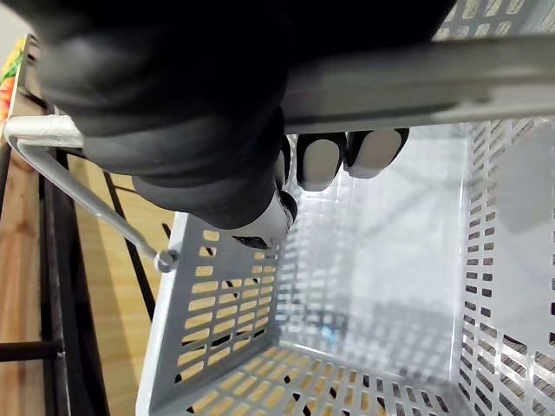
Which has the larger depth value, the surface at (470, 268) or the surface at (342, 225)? Of the surface at (470, 268) and the surface at (342, 225), the more remote from the camera is the surface at (342, 225).
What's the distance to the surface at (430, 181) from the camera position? The camera is separated from the surface at (430, 181) by 289 millimeters.
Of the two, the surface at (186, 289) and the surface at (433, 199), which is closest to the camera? From the camera's viewpoint, the closer of the surface at (186, 289) and the surface at (433, 199) is the surface at (186, 289).
